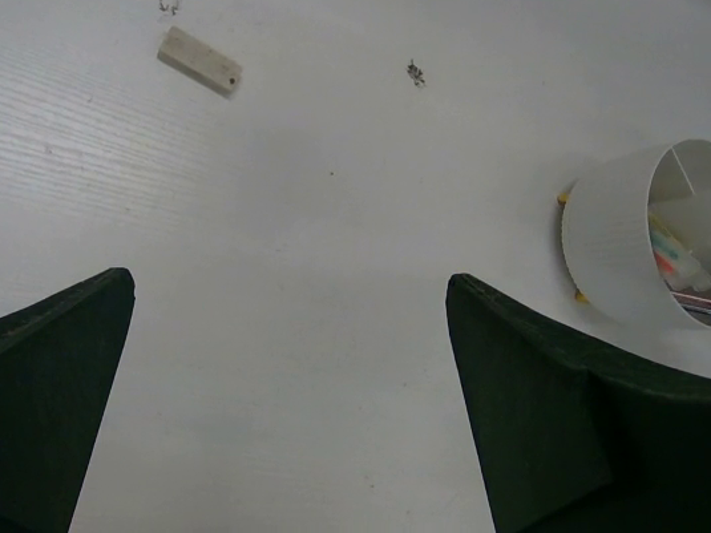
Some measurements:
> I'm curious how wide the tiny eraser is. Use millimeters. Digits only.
23
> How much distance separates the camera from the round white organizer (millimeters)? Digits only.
409
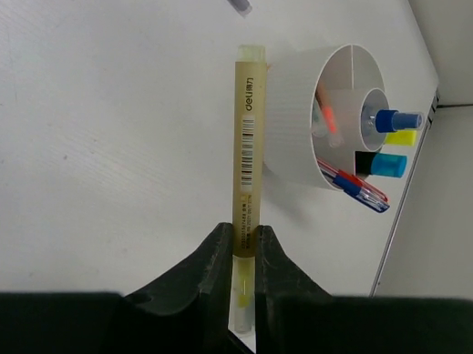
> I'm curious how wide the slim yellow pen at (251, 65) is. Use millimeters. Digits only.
10
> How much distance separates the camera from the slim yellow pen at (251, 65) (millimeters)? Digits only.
123
